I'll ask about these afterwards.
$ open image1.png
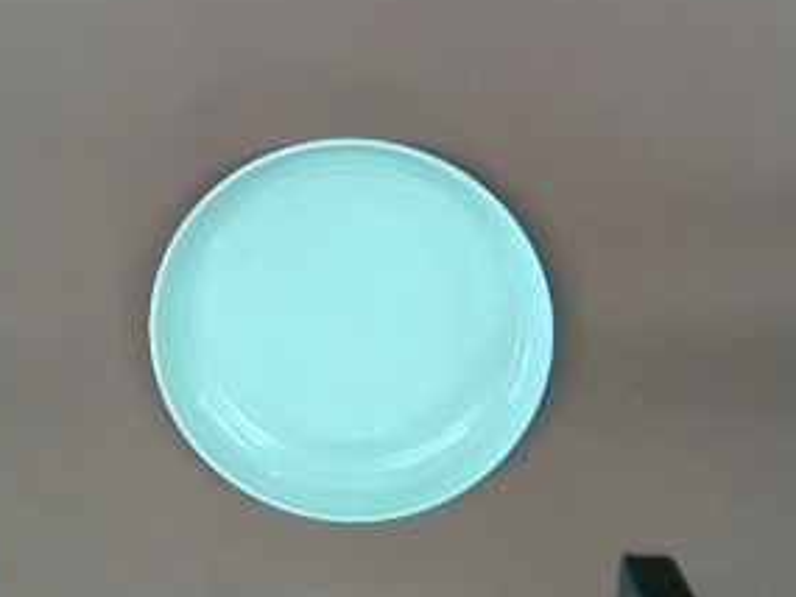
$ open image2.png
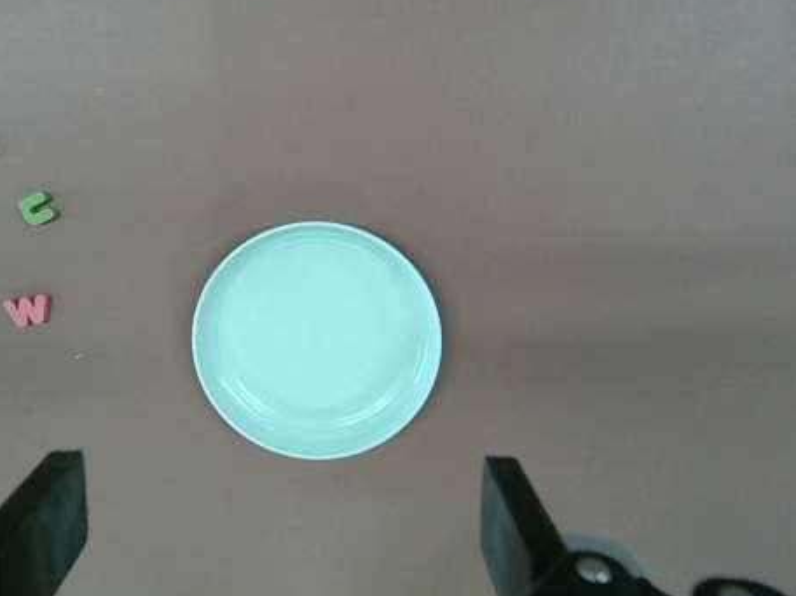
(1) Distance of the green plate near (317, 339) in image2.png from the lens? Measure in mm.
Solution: about 554 mm
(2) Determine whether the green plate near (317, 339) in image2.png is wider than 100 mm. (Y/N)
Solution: Y
